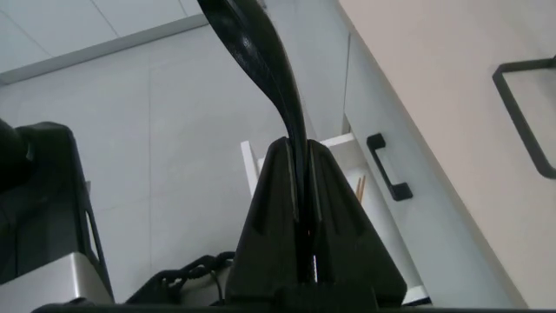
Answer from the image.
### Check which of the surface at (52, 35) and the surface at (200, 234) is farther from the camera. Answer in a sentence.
My answer is the surface at (52, 35).

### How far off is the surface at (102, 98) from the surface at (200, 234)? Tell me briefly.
Roughly 39.0 inches in a straight line.

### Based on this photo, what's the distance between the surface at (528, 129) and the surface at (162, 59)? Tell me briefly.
~64.4 inches

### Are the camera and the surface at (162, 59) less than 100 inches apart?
yes

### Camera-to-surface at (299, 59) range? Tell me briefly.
Roughly 32.9 inches.

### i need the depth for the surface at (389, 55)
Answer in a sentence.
It's about 10.8 inches away.

